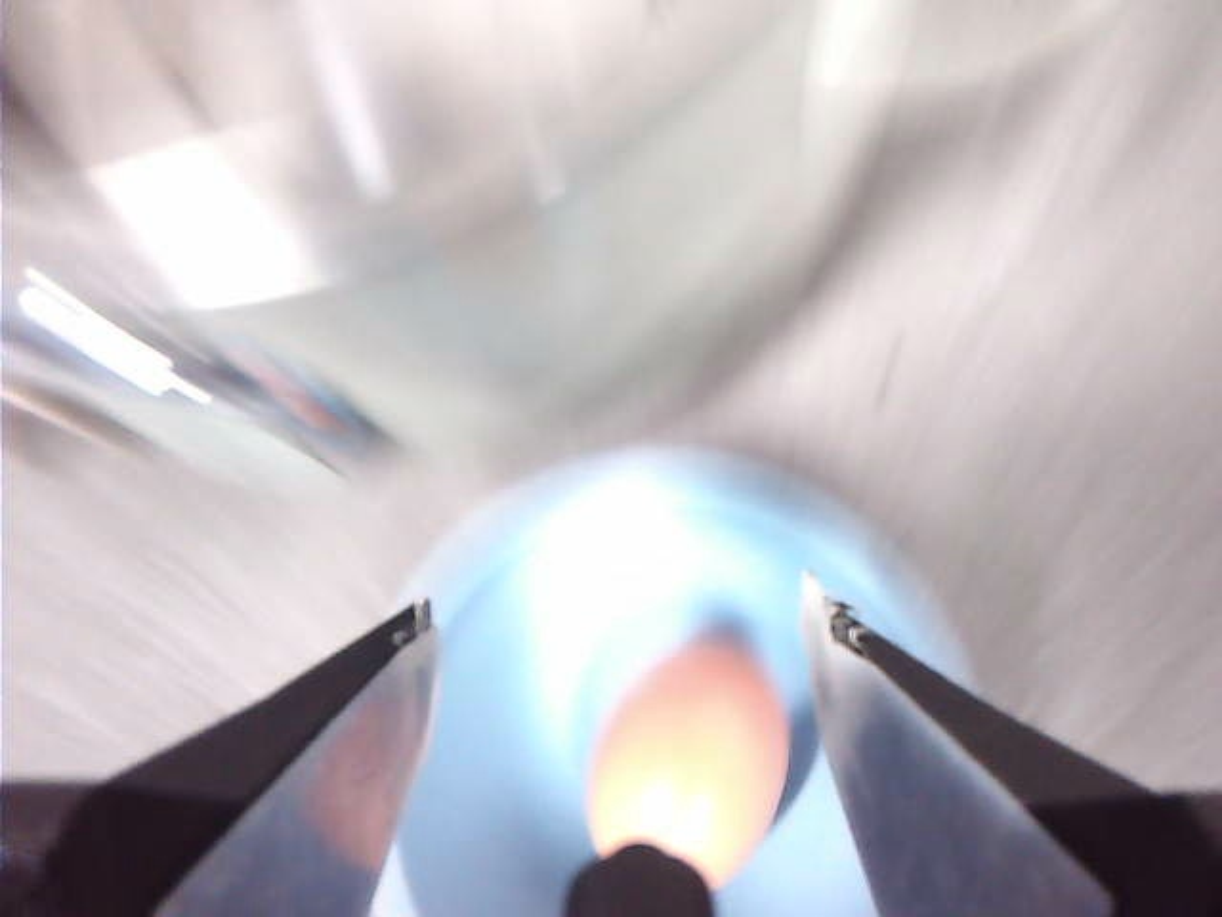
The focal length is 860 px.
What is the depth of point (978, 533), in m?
0.21
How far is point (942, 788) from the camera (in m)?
0.09
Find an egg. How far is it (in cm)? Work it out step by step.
Position in the image: (688, 755)
Edge pixels: (664, 850), (730, 636)
Apparent size = √((730 − 664)² + (850 − 636)²) = 224 px
Actual size ≈ 4.5 cm
Distance = focal length × actual size / apparent size = 860 × 4.5 / 224 = 17.3 cm
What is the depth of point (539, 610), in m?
0.19
